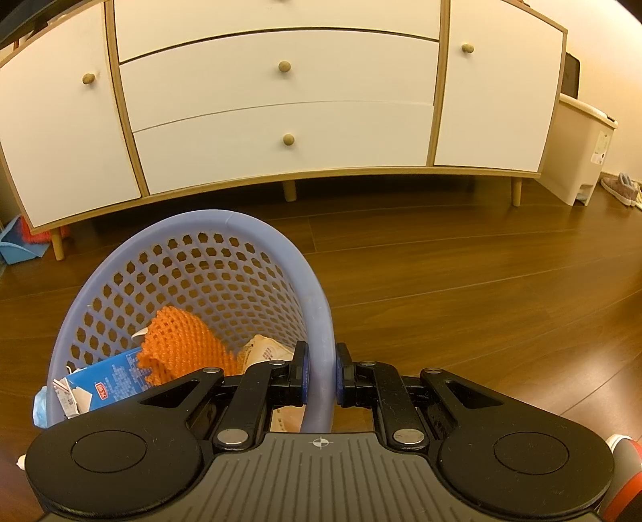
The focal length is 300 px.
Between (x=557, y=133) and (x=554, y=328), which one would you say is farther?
(x=557, y=133)

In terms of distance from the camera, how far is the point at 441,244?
59.7 cm

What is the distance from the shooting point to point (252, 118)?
0.475 meters

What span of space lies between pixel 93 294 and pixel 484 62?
73.4 centimetres

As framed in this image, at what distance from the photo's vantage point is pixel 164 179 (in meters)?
0.516

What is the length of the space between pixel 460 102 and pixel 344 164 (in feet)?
0.945

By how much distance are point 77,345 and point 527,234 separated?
872 mm

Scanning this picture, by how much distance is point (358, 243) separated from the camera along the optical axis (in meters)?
0.600

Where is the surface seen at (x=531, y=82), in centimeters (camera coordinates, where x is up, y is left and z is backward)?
(46.1, -49.2, -45.7)

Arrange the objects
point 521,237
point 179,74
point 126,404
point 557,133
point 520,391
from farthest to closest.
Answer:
point 557,133 → point 521,237 → point 179,74 → point 520,391 → point 126,404

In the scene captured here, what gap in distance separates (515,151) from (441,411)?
0.777m

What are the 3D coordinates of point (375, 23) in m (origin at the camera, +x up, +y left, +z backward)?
(0.447, -0.095, -0.377)

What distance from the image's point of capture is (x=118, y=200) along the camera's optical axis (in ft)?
1.693

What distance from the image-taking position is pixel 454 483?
4.2 centimetres

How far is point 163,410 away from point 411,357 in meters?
0.388

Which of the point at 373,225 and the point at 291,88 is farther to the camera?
the point at 373,225

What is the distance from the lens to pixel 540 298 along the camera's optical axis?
0.478 m

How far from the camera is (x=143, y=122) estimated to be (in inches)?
16.79

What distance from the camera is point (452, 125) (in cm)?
53.6

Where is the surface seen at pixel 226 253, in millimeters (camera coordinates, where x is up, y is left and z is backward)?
(18, 68, -206)

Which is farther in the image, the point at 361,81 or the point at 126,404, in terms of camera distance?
the point at 361,81

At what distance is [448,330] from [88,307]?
46.3cm

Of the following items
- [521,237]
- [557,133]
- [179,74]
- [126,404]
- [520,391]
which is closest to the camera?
[126,404]
